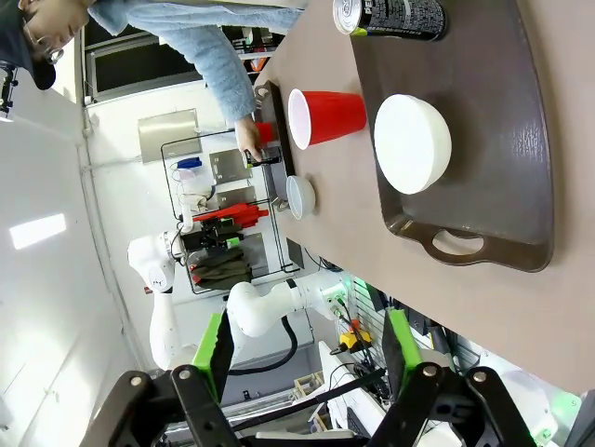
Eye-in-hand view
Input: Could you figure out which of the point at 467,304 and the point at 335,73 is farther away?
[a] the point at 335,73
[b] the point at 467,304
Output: a
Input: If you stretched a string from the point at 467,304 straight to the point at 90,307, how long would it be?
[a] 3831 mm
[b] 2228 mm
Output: a
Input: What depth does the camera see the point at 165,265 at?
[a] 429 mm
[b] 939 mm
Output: b
